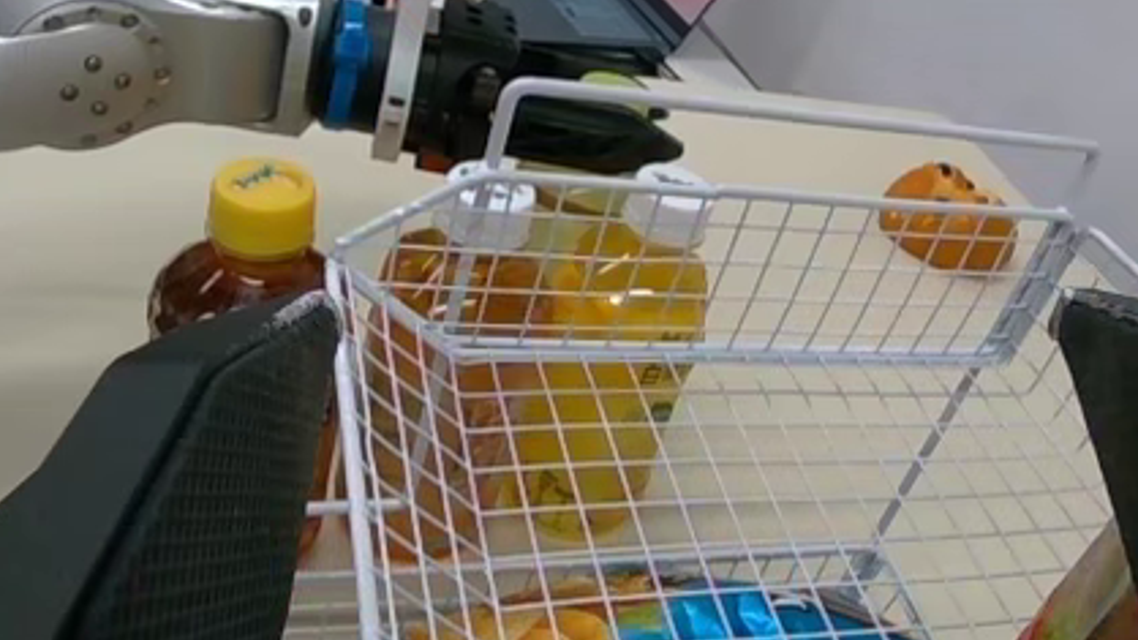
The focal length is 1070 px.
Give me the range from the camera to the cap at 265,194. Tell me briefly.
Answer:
It's roughly 306 millimetres from the lens.
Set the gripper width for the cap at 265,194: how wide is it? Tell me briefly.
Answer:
Just about 29 millimetres.
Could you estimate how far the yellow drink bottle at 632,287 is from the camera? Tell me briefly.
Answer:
358 millimetres, roughly.
